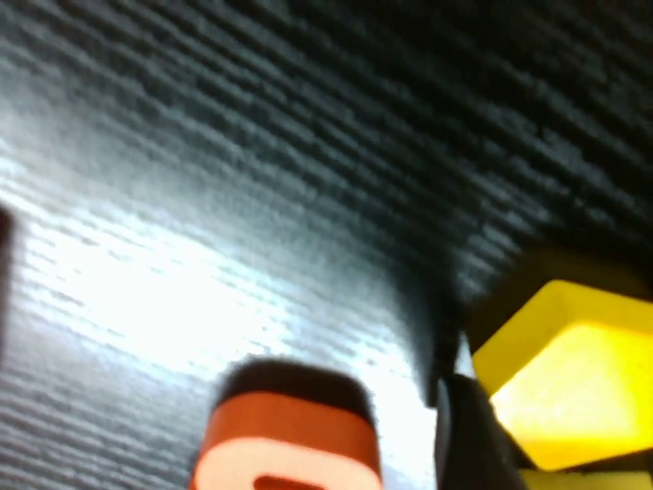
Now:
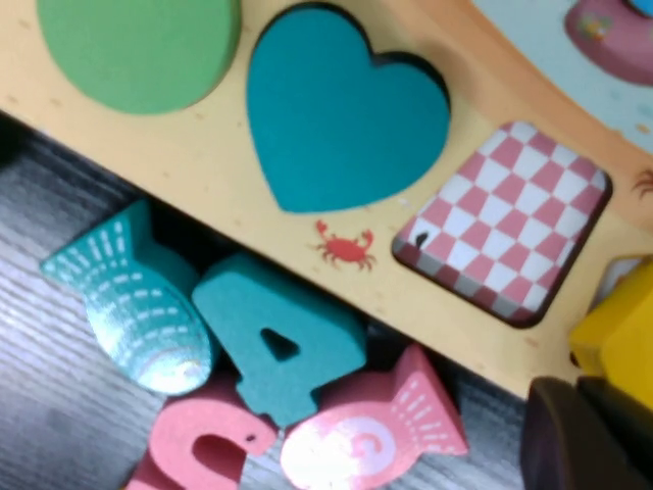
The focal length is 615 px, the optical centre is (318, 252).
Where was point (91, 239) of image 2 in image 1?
out of view
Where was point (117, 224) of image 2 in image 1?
out of view
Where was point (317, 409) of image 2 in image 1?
out of view
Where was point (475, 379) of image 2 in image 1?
out of view
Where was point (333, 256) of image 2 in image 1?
out of view
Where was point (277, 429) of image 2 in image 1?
out of view
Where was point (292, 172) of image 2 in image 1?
out of view
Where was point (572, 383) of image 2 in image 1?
on the gripper
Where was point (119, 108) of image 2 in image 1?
out of view
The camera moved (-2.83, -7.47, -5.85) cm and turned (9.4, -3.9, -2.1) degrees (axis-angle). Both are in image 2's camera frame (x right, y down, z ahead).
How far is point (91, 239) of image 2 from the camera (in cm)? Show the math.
Match in image 1: out of view, so can't triangulate
Estimated depth ≈ 12.1 cm
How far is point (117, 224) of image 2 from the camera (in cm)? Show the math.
Match in image 1: out of view, so can't triangulate
Estimated depth ≈ 12.0 cm
